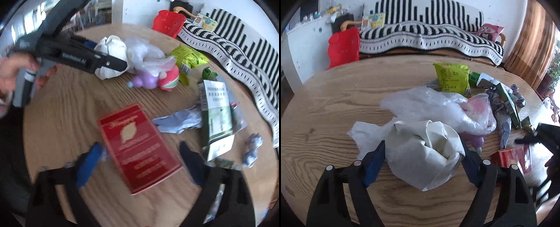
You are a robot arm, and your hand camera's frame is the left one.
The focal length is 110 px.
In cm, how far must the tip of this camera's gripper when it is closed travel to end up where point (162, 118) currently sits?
4.3

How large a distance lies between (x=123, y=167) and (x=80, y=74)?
204 millimetres

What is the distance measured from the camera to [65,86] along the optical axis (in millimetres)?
175

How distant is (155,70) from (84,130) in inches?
4.90

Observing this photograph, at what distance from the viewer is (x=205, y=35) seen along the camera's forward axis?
0.575 meters

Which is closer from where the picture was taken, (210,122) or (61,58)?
(61,58)

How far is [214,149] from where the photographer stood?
10.9cm

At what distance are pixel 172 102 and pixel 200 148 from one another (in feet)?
0.262

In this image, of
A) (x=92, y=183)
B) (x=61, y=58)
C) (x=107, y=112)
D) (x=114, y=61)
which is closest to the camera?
(x=61, y=58)

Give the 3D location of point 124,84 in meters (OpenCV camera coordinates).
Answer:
(-0.027, -0.052, 0.176)

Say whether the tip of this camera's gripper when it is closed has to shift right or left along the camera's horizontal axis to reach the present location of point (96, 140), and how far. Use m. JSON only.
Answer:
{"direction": "left", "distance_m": 0.056}

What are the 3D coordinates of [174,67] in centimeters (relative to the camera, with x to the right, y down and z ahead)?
(4.9, -6.7, 13.8)

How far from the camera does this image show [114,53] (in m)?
0.131

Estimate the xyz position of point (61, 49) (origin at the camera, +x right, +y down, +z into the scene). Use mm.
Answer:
(-73, -61, 65)

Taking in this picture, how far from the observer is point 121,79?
7.19 inches

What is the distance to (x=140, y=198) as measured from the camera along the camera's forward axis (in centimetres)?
9.0

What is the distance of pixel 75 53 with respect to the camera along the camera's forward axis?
7.6cm

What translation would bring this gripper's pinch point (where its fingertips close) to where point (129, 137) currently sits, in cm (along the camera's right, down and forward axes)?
(-1.2, -1.4, -2.4)

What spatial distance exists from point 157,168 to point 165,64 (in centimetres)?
12.5

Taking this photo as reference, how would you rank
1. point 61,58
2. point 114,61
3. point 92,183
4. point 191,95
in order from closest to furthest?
point 61,58
point 92,183
point 114,61
point 191,95

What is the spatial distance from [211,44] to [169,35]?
0.385m

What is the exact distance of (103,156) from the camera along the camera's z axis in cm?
11.4

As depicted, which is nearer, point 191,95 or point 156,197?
point 156,197

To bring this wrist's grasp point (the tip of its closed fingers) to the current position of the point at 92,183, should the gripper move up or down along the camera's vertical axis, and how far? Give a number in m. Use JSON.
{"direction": "down", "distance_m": 0.042}

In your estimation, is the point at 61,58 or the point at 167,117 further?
the point at 167,117

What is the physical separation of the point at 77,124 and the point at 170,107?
0.453 ft

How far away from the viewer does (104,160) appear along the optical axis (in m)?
0.112
